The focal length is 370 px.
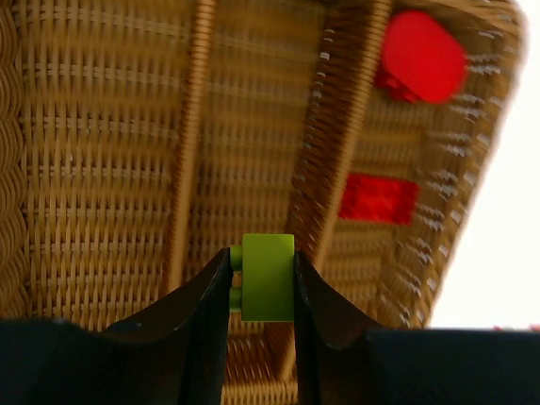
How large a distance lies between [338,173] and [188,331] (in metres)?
0.159

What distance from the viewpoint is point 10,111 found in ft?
0.637

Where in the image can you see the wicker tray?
(90, 125)

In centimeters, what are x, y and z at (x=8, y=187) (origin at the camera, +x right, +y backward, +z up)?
(-13.9, -19.7, 0.8)

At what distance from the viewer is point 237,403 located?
1.033ft

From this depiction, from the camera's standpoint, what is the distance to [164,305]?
8.9cm

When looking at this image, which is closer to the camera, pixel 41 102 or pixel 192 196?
pixel 41 102

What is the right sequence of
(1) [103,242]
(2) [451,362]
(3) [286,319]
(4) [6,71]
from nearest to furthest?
(2) [451,362] → (3) [286,319] → (4) [6,71] → (1) [103,242]

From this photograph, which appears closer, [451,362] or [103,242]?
[451,362]

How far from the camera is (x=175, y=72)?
221mm

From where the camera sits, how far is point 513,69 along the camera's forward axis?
0.218 meters

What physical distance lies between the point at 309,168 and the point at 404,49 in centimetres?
9.1

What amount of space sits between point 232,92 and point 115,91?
0.069m

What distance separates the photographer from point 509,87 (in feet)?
0.727

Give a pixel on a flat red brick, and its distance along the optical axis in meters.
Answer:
(380, 197), 0.265 meters

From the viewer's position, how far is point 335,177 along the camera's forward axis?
215mm

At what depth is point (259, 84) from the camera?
9.34 inches

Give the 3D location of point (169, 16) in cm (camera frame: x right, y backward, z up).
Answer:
(-5.7, -21.0, 10.5)

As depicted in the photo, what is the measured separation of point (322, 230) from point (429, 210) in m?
0.094

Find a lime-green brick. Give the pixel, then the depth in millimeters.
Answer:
[268, 278], 133 millimeters
